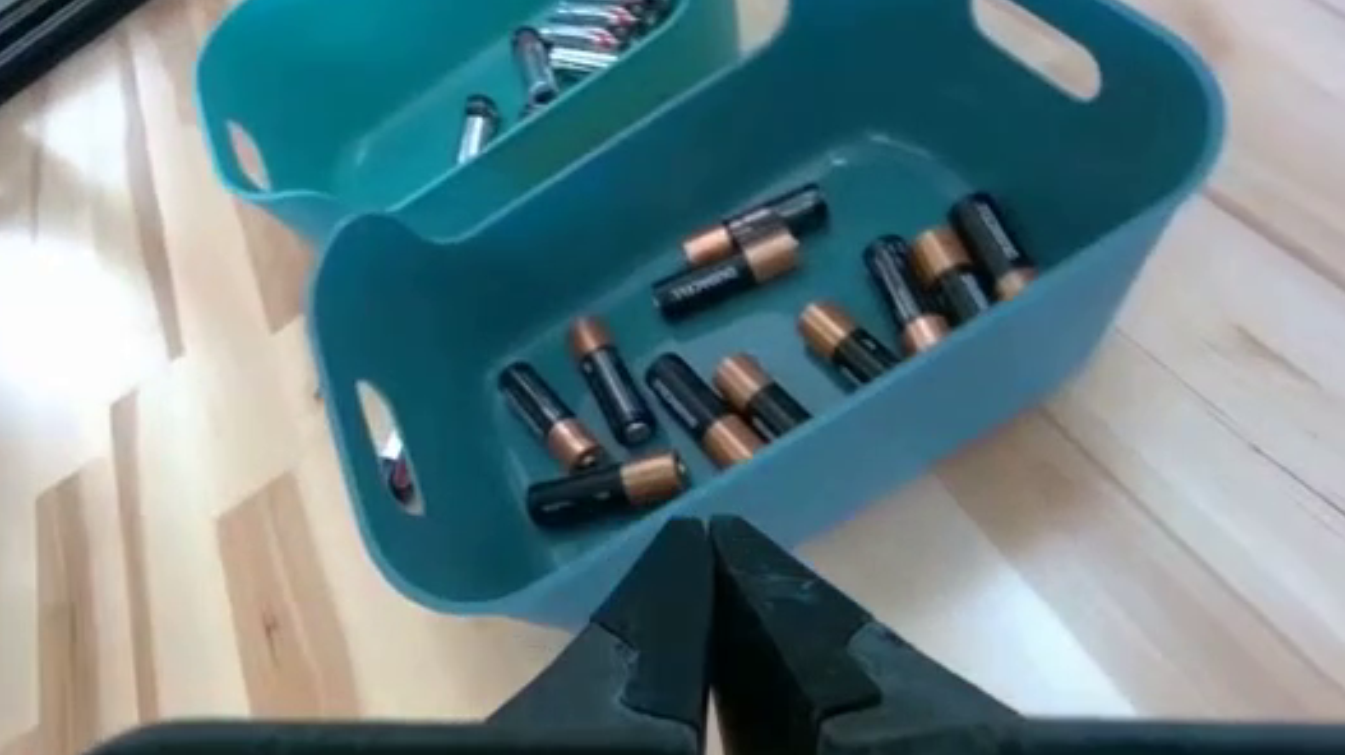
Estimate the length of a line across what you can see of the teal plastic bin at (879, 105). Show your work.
Physical size ≈ 20.4 cm
Opposite edges: (361, 514), (1160, 29)
Size in pixels = sqrt((1160 - 361)^2 + (514 - 29)^2) = 935 px
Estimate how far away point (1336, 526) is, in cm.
18.9
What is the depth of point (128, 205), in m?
0.467
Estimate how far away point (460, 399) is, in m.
0.278
